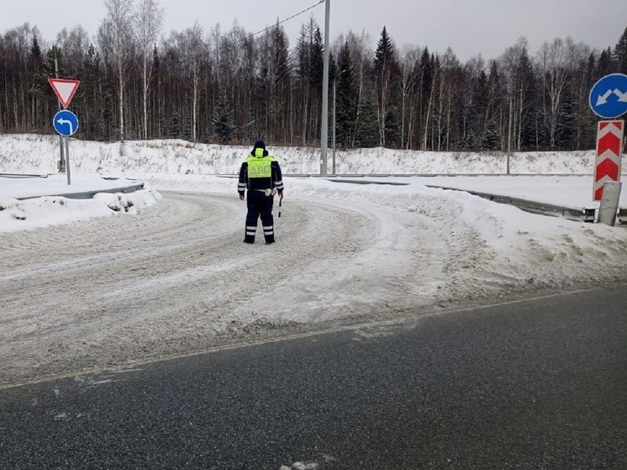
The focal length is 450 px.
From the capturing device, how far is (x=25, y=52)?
6944cm

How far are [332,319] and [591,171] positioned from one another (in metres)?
52.5

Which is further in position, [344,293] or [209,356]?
[344,293]

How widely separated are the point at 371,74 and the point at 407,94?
682 cm

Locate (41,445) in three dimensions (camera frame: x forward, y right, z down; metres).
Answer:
(2.35, -1.42, 1.10)

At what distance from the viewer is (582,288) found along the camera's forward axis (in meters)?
5.57

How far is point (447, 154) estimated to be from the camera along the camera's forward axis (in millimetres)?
48844

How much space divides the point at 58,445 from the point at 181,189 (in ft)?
71.0

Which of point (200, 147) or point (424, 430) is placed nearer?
point (424, 430)

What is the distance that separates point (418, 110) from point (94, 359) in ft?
204

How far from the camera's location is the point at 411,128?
58.3 metres

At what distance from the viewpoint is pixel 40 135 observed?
47.4 meters

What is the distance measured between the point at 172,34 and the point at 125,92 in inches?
643

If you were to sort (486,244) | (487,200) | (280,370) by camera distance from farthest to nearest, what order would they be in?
(487,200) > (486,244) > (280,370)

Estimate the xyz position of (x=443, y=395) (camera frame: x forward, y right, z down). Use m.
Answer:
(2.91, 0.84, 1.04)

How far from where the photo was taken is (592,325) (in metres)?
4.28

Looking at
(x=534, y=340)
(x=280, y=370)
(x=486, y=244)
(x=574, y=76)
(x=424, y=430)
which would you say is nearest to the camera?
(x=424, y=430)

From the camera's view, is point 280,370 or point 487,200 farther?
point 487,200

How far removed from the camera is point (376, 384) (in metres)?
3.05

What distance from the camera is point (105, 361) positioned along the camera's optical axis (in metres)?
3.36

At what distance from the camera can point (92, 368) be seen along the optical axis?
3.25 metres

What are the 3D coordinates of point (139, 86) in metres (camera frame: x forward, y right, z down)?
(61.69, -23.95, -20.43)

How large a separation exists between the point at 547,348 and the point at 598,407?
97 centimetres
